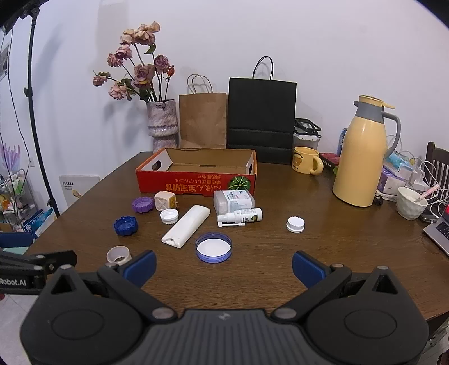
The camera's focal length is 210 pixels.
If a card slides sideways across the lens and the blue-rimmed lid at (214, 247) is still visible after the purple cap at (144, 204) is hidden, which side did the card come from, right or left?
left
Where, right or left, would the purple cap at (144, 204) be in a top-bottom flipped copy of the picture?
left
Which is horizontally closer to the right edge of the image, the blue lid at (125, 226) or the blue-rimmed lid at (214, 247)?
the blue-rimmed lid
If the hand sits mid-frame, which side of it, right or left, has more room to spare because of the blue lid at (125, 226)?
right
